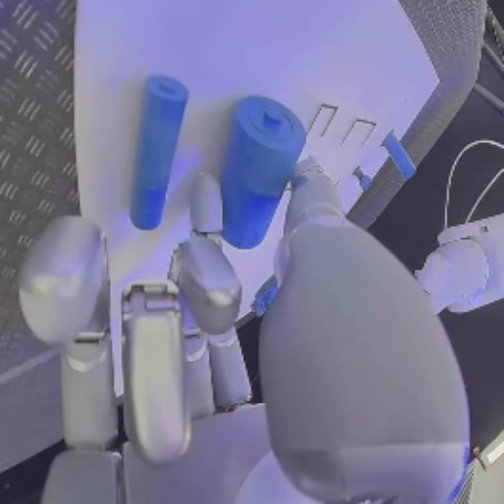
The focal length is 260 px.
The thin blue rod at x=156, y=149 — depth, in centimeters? Around 7.7 centimeters.
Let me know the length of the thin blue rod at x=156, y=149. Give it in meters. Around 0.047 meters.
